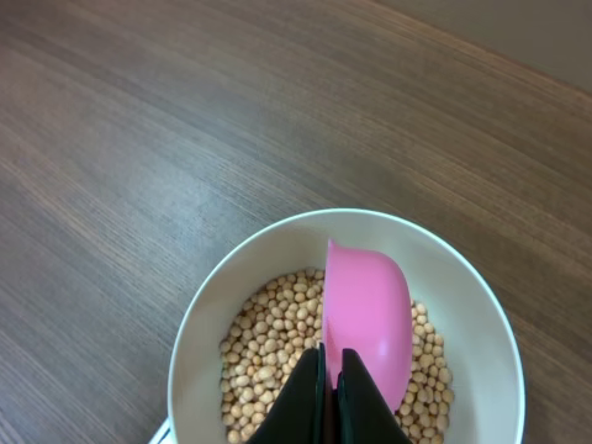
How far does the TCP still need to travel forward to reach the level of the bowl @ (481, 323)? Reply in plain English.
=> About 9.6 cm along the axis.
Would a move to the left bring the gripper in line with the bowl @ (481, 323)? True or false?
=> false
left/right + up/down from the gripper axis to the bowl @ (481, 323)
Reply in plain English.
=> Move 7.8 cm to the right and 6.4 cm down.
